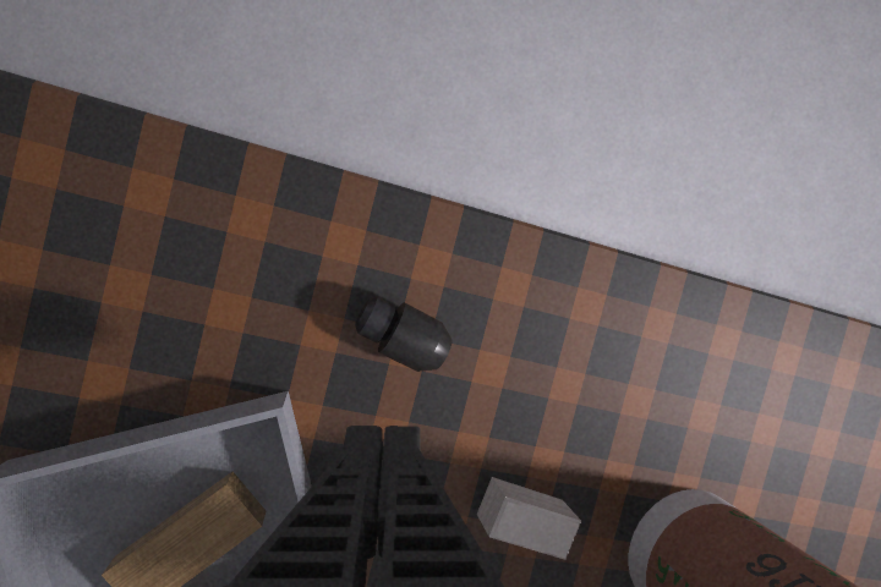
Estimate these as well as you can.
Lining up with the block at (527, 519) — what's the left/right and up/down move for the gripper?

right by 5.7 centimetres; down by 8.2 centimetres

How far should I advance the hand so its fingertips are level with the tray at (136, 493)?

around 3.2 centimetres

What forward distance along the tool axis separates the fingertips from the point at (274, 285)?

around 7.9 centimetres

